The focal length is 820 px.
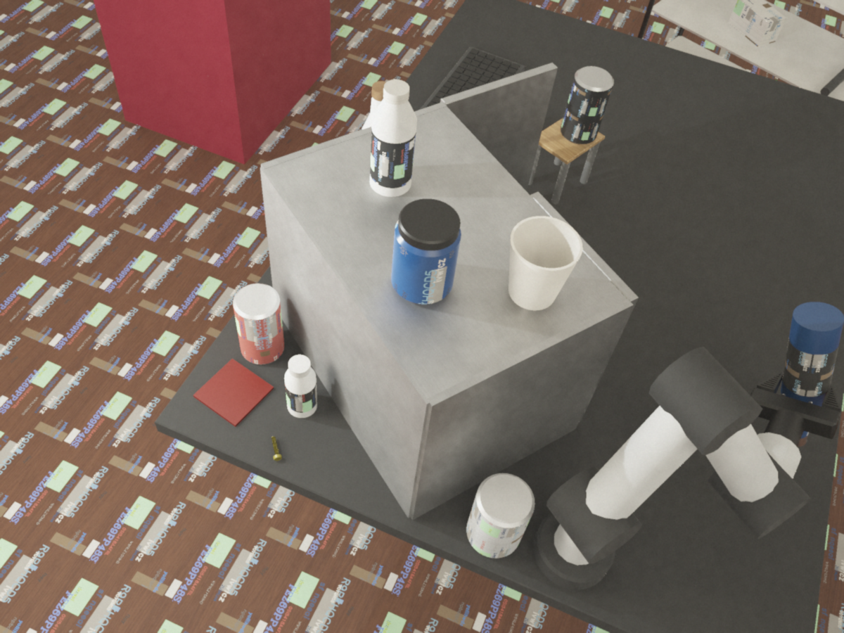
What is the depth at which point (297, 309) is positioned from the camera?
119.2 centimetres

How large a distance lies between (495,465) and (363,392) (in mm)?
222

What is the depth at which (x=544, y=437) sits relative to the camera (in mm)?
1171

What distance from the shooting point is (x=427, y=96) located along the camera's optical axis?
65.72 inches

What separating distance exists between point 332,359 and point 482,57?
0.893 metres

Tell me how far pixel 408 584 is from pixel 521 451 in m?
0.751

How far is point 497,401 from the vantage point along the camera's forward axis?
0.971 m

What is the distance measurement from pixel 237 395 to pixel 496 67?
3.030 ft

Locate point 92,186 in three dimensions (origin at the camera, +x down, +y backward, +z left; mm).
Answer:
(-383, -2416, 973)

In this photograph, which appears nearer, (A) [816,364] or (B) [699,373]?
(B) [699,373]

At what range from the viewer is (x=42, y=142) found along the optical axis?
2.511 m

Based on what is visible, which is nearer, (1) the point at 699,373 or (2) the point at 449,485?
(1) the point at 699,373

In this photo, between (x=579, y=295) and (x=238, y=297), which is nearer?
(x=579, y=295)

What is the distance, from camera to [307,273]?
1076 mm

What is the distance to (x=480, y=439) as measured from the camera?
1.032 meters

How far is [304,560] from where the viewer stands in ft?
5.885

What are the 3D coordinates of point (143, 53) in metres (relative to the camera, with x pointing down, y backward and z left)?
(-0.752, -2.335, 0.796)
